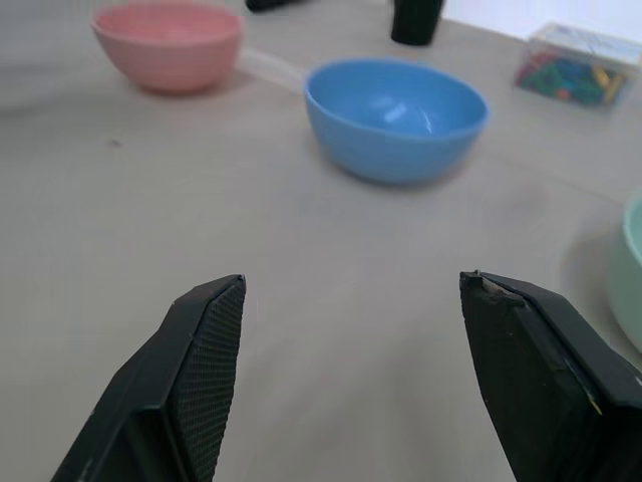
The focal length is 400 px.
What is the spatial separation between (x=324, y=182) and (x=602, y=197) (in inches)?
9.07

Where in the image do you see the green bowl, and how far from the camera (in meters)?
[632, 264], 0.180 meters

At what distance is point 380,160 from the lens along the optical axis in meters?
0.26

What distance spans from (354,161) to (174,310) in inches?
8.26

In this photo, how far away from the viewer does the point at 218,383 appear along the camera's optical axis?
0.251 feet

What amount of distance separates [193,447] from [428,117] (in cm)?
32.4

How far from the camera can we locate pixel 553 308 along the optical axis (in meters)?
0.07

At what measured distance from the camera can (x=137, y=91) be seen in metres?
0.37

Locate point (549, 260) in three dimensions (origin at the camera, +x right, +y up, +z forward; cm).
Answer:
(15.1, -1.3, 25.4)

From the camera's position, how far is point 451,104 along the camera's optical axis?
321mm

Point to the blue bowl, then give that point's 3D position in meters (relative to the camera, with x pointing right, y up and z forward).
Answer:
(395,117), at (0.068, 0.105, 0.338)

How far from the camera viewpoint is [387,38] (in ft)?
1.87

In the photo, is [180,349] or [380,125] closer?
[180,349]

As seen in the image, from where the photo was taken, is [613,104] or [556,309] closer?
[556,309]

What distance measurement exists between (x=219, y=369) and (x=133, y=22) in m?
0.42

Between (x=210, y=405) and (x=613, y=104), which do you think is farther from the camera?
(x=613, y=104)

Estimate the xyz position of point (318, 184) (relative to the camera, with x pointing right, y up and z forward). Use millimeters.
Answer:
(2, 41, 286)

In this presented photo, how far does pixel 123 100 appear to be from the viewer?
13.95 inches

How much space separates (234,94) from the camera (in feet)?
1.26
